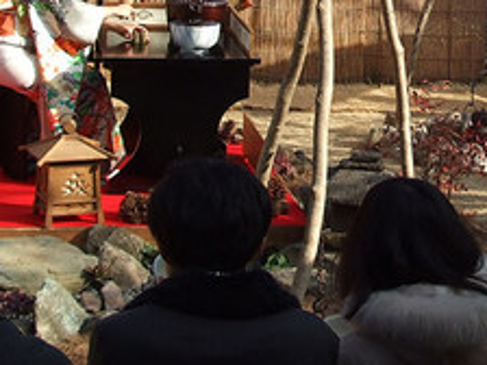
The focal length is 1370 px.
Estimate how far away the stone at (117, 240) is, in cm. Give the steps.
Edge pixels: (82, 243), (153, 246)
Actual size ≈ 29.5 cm
Size in the image = √((153 − 82)² + (246 − 243)²) = 71 px
Distance from the camera = focal length × actual size / size in the image = 1370 × 29.5 / 71 = 569.2 cm
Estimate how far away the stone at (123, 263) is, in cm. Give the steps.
Edge pixels: (97, 253), (148, 283)
Actual size ≈ 23.0 cm
Size in the image = √((148 − 97)² + (283 − 253)²) = 59 px
Distance from the camera = focal length × actual size / size in the image = 1370 × 23.0 / 59 = 534.1 cm
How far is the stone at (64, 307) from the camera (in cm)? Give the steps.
Edge pixels: (34, 295), (79, 334)
Actual size ≈ 21.2 cm
Size in the image = √((79 − 34)² + (334 − 295)²) = 60 px
Distance from the camera = focal length × actual size / size in the image = 1370 × 21.2 / 60 = 484.1 cm
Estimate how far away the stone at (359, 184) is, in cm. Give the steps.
Edge pixels: (331, 175), (386, 178)
Actual size ≈ 24.4 cm
Size in the image = √((386 − 331)² + (178 − 175)²) = 55 px
Distance from the camera = focal length × actual size / size in the image = 1370 × 24.4 / 55 = 607.8 cm
